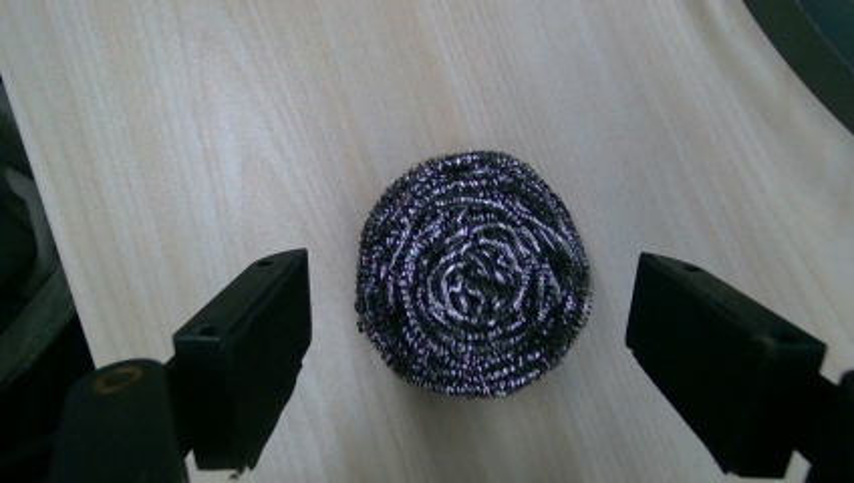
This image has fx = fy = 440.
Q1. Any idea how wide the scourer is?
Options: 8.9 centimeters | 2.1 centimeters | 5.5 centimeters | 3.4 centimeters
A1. 5.5 centimeters

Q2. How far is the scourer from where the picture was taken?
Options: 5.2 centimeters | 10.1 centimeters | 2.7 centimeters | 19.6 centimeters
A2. 10.1 centimeters

